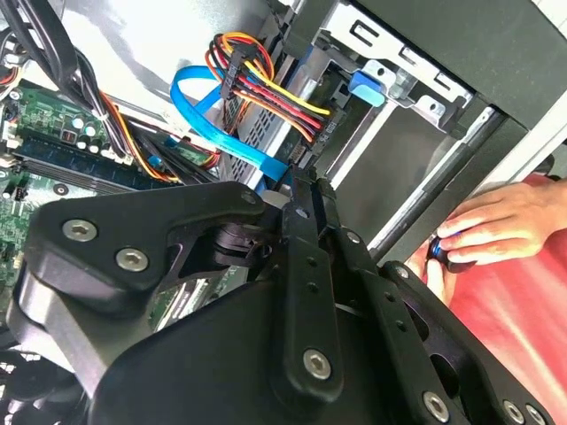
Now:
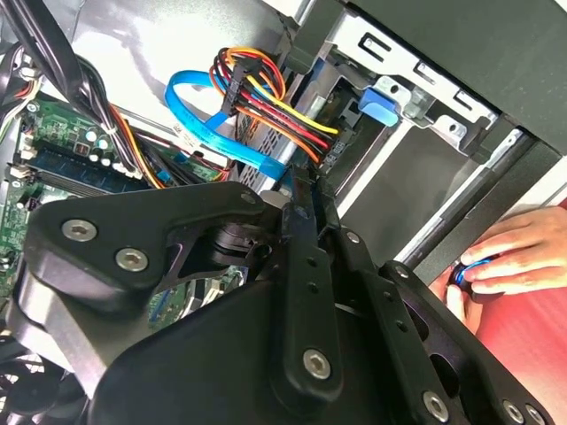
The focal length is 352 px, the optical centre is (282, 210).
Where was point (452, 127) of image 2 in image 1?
[432, 107]
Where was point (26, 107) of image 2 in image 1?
[9, 95]
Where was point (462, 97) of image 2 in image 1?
[442, 79]
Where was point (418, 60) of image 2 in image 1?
[403, 45]
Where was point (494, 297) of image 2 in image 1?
[468, 265]
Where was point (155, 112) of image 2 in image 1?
[144, 99]
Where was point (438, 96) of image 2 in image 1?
[419, 78]
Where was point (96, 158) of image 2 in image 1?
[83, 145]
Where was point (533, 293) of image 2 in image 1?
[503, 262]
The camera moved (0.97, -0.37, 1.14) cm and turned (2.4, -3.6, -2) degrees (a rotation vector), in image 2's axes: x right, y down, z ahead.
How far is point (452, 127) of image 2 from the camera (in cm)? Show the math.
Match in image 1: (432, 107)
Lens distortion: small
Without the rotation = (432, 107) rotated by (-2.4, 3.6, 2) degrees = (460, 126)
Disparity in x = 460 - 452 = 8 px, too small to triangulate
Depth ~ 15.7 cm
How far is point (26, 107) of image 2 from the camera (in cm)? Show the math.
Match in image 1: (9, 95)
Lens distortion: small
Without the rotation = (9, 95) rotated by (-2.4, 3.6, 2) degrees = (50, 107)
Disparity in x = 50 - 26 = 24 px
Pixels from centre = 50 - 282 = -232 px
Depth = (focal length * move right - pixels from centre * move ahead) / disparity = (352 * 0.97 - (-232) * 1.14) / 24 = (341.44 - (-264.48)) / 24 = 605.92 / 24 = 25.2 cm
